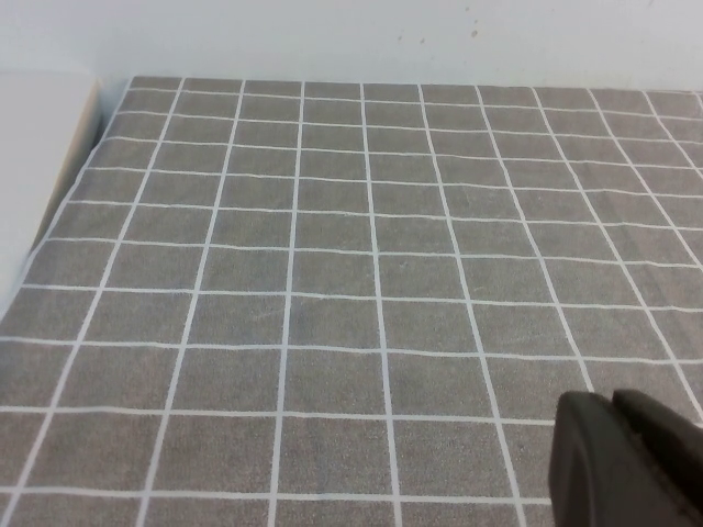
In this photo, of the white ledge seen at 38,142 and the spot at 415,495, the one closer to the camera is the spot at 415,495.
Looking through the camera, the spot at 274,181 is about 0.470 m away.
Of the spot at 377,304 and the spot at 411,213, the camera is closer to the spot at 377,304.
